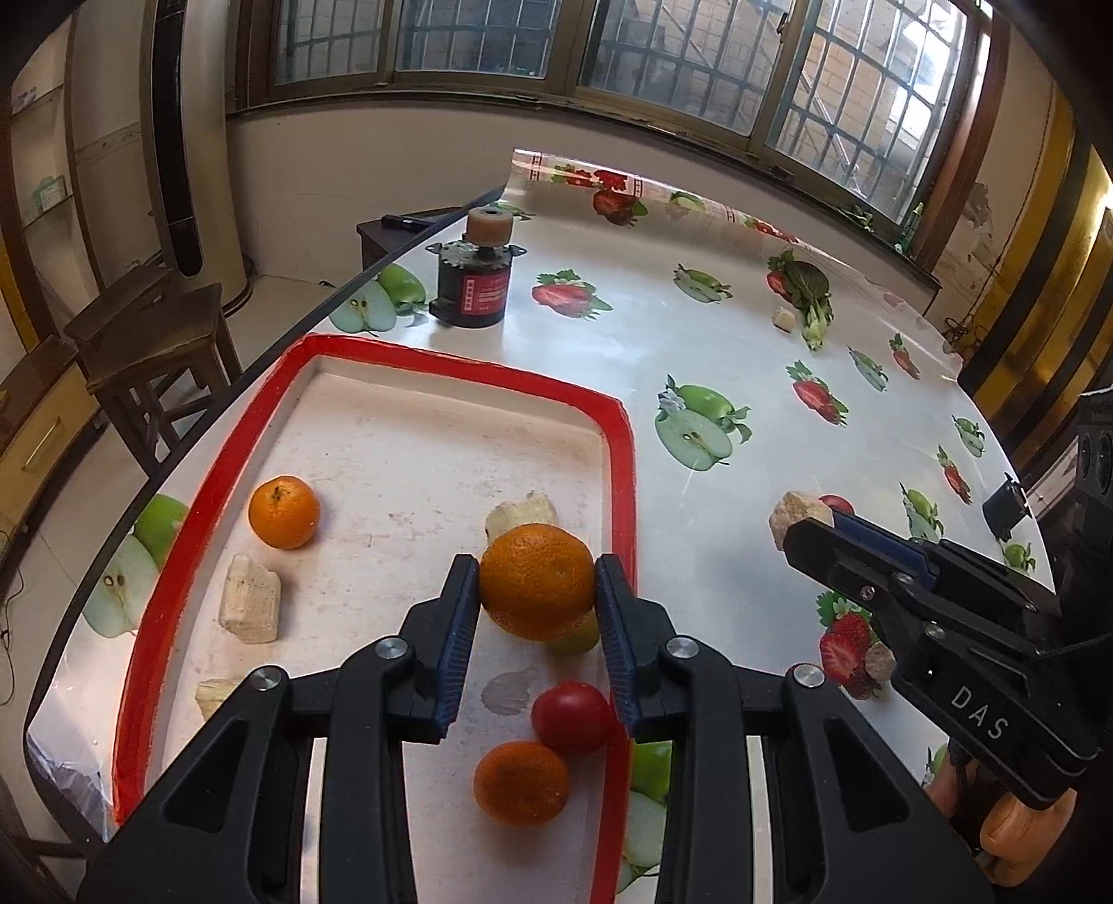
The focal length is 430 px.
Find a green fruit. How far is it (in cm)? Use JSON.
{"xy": [651, 761], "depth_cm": 15.4}
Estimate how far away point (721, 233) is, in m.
0.501
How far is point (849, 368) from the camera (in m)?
0.423
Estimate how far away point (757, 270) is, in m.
0.514
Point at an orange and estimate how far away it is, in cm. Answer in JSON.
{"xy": [535, 572], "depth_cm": 11.1}
